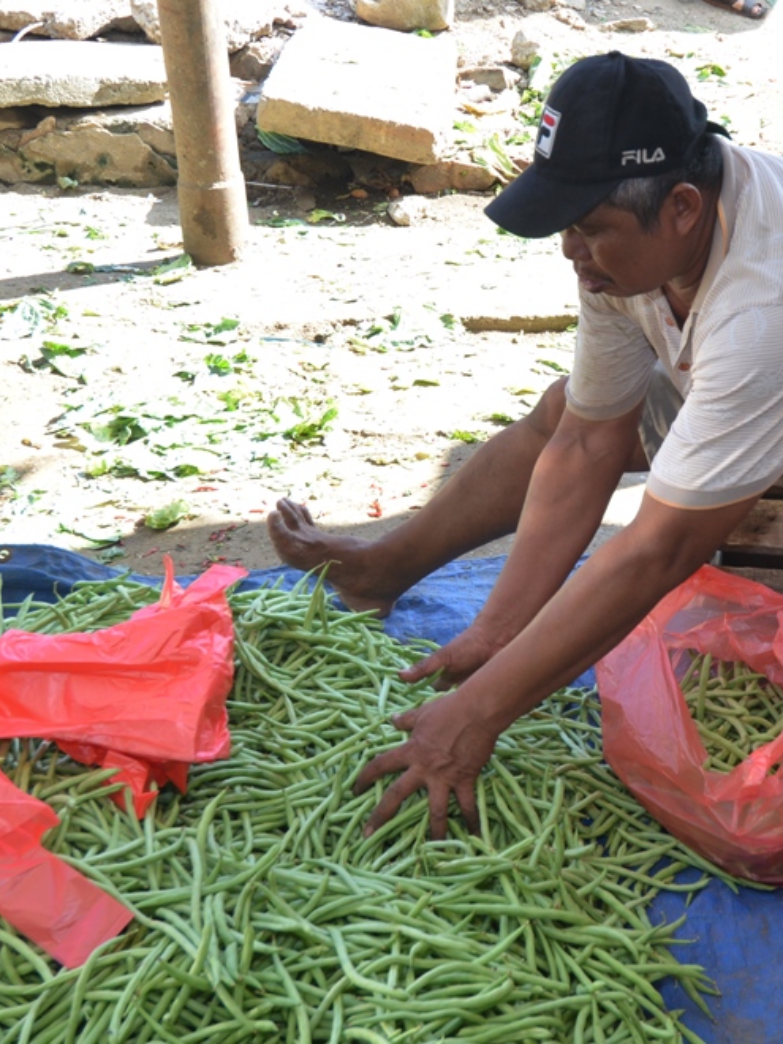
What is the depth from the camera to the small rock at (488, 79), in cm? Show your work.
Edges: (458, 79), (507, 79)
Physical span across the view ≈ 25.2 cm
Apparent span = 507 - 458 = 49 px
Focal length ≈ 1320 px
Depth = focal length * physical span / apparent span = 1320 * 25.2 / 49 = 678.9 cm
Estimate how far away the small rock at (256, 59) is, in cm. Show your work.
Edges: (230, 55), (279, 55)
Physical span across the view ≈ 24.6 cm
Apparent span = 279 - 230 = 49 px
Depth = focal length * physical span / apparent span = 1320 * 24.6 / 49 = 662.7 cm
